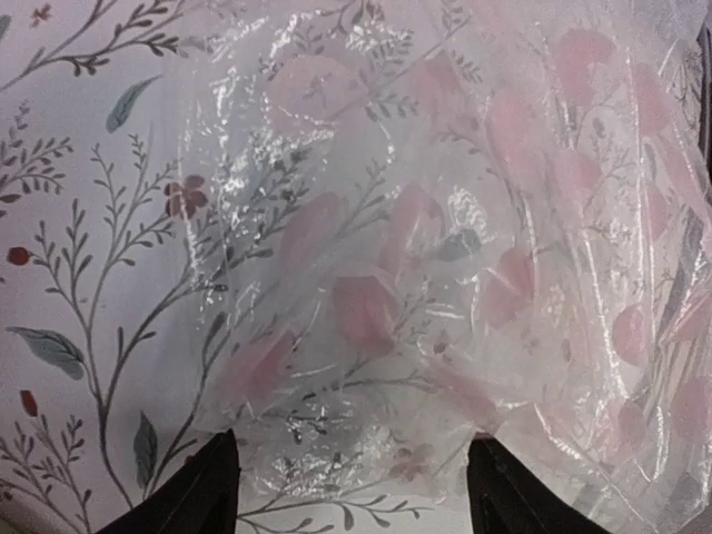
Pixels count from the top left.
Compare the depth of point column 537, row 141 and point column 257, row 234; which is closer to the camera?
a) point column 257, row 234
b) point column 537, row 141

a

Let me check the distance from point column 537, row 141 to point column 27, row 210.
a) 9.3 centimetres
b) 4.3 centimetres
c) 43.0 centimetres
d) 20.0 centimetres

d

the camera and point column 208, row 117 more than 20 centimetres apart?
a) No
b) Yes

a

Which one is deeper in the image, point column 448, row 471 or point column 27, row 210?
a) point column 448, row 471
b) point column 27, row 210

a

How far off is point column 366, row 121 from whoever took this picture?
a) 26.6 centimetres
b) 12.5 centimetres
c) 5.9 centimetres

b

Depth to point column 439, row 267, please.
a) 7.0 centimetres
b) 13.2 centimetres

b

how far is point column 366, row 121 from point column 257, row 234 in real life
a) 24.6 centimetres
b) 2.5 centimetres
c) 5.4 centimetres
d) 11.5 centimetres

c

